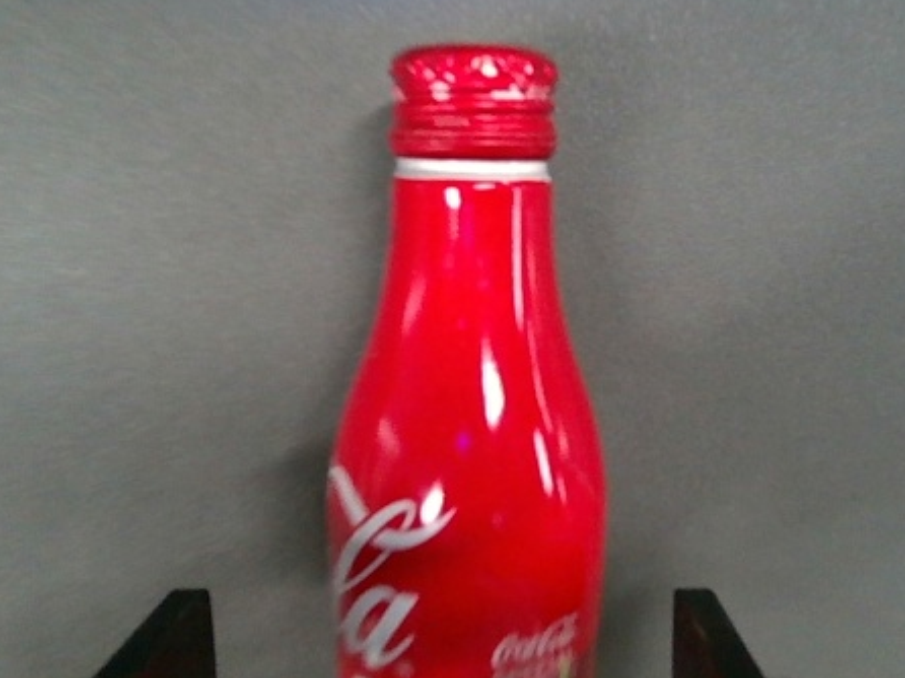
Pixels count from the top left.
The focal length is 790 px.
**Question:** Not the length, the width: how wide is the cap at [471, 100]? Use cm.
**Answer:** 1.7cm

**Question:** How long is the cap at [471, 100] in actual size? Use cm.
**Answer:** 2.5cm

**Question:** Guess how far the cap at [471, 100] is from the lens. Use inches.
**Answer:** 4.6in

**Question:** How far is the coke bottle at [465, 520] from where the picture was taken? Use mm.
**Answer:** 117mm

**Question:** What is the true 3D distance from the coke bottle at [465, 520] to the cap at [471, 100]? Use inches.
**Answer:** 2.5in

